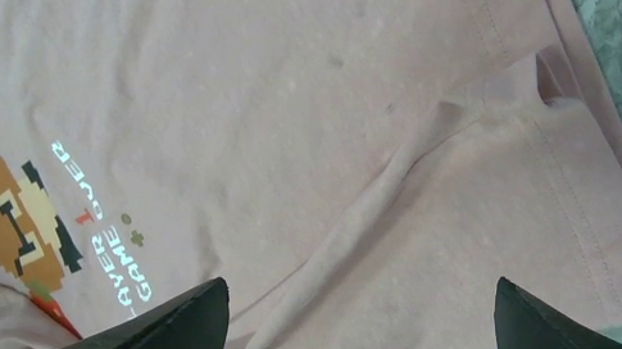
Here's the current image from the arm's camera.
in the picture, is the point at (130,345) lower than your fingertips Yes
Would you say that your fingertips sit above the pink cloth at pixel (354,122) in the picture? No
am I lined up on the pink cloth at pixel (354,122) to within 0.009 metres No
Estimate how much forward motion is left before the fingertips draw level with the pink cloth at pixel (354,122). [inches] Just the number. 4.1
